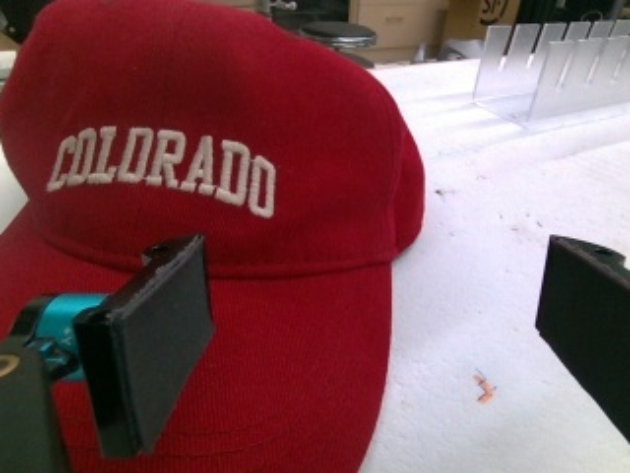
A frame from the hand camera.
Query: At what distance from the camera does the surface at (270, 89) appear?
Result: approx. 15.6 centimeters
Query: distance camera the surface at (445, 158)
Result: approx. 31.2 centimeters
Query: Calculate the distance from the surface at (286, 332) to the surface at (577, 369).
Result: approx. 8.5 centimeters
